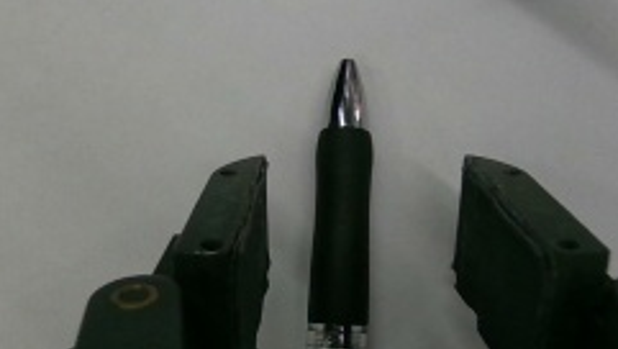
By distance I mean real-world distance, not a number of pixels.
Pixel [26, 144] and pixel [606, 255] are 0.116 meters apart.
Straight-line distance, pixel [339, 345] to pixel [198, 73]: 0.067 meters.
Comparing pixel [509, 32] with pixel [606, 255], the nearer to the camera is pixel [606, 255].
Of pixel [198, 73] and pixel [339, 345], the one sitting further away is pixel [198, 73].
